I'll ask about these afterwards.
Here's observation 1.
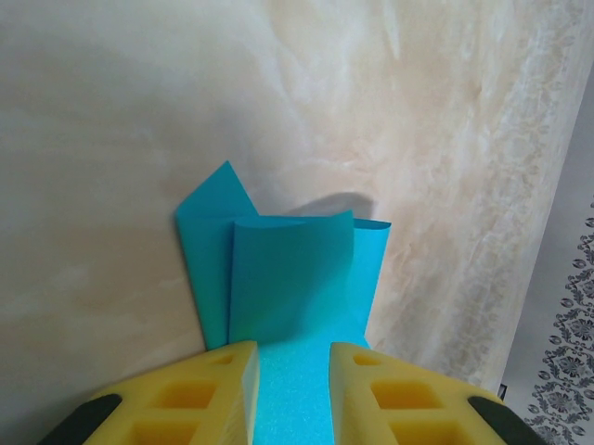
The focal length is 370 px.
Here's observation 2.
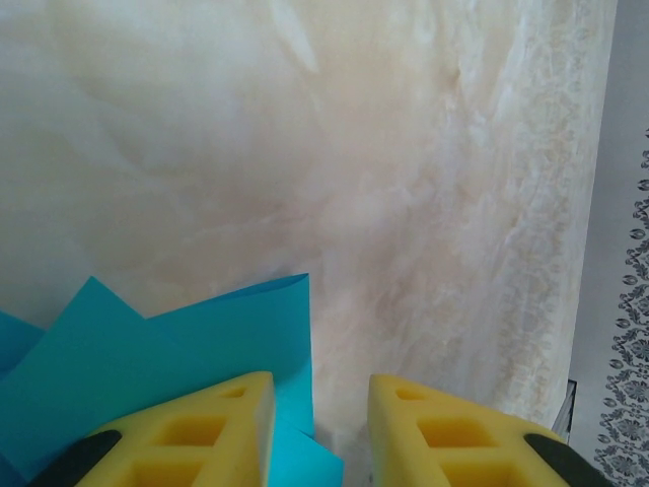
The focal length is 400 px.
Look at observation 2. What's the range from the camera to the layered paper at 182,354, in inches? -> roughly 3.0 inches
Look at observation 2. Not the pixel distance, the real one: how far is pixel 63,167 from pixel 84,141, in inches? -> roughly 0.2 inches
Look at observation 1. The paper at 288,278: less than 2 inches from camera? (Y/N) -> N
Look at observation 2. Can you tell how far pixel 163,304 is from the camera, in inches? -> roughly 3.0 inches
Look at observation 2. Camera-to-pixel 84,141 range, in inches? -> roughly 2.5 inches
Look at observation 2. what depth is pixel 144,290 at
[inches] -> roughly 2.9 inches
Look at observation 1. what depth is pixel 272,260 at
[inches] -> roughly 3.2 inches
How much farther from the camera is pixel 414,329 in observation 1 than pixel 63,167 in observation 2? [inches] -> 5.0 inches
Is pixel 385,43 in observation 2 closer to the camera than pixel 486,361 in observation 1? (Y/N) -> Y
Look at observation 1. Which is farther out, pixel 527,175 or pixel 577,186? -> pixel 577,186
